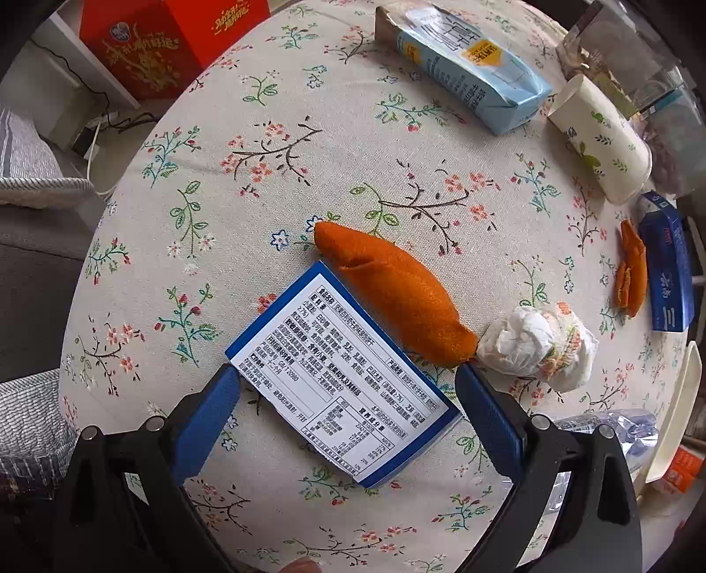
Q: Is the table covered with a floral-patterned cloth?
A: Yes, it is.
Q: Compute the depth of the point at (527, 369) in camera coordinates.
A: 0.098 meters
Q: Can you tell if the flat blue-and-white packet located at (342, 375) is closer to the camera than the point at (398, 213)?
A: yep
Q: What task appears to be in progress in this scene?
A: Apparently clearing items from a table
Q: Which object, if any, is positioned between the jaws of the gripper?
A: A flat blue-and-white packet
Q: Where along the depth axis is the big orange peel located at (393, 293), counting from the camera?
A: 0.104 meters
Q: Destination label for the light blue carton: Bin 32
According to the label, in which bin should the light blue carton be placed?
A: Bin 32
